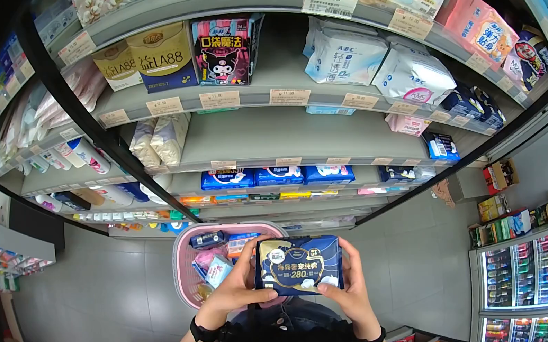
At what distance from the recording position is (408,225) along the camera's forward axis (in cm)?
138.6

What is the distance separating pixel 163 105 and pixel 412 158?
22.68 inches

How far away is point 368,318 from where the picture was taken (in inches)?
10.31

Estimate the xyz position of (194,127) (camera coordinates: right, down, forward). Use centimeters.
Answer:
(-19.7, -11.0, 49.4)

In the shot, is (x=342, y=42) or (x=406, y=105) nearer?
(x=342, y=42)

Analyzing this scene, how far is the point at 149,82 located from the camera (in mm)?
263

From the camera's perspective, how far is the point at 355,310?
0.855ft

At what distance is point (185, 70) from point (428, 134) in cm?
63.5

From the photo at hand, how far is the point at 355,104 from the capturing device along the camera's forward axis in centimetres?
30.2

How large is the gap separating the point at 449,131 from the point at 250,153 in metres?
0.644

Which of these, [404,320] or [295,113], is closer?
[295,113]

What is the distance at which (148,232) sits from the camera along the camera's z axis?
3.935 feet

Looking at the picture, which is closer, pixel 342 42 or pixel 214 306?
pixel 342 42

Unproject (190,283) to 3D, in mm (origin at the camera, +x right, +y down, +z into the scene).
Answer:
(-313, 397, 652)

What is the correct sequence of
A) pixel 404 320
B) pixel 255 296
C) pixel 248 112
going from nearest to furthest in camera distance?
pixel 255 296 < pixel 248 112 < pixel 404 320

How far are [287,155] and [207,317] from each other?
1.176 ft

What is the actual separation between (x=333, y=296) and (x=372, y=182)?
0.469 meters

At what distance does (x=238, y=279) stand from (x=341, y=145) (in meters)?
0.377

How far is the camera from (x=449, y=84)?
0.751ft

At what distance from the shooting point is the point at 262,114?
1.714 feet

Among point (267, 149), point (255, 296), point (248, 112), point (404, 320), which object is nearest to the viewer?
point (255, 296)

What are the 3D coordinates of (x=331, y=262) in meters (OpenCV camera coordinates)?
(0.088, 0.141, 0.299)

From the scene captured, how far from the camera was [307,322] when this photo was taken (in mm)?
352
